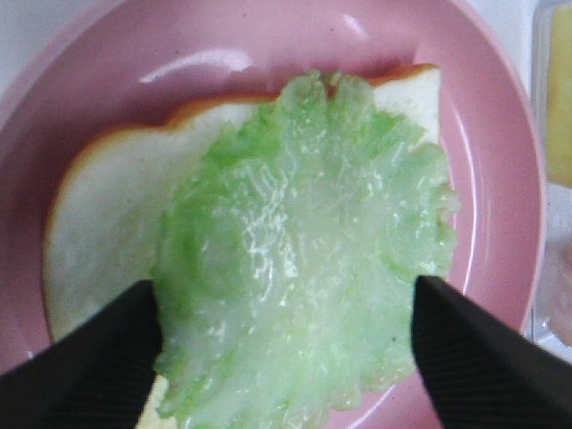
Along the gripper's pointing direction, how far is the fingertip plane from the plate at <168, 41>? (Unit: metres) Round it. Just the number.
0.04

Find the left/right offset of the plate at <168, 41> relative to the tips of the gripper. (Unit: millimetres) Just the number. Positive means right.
-32

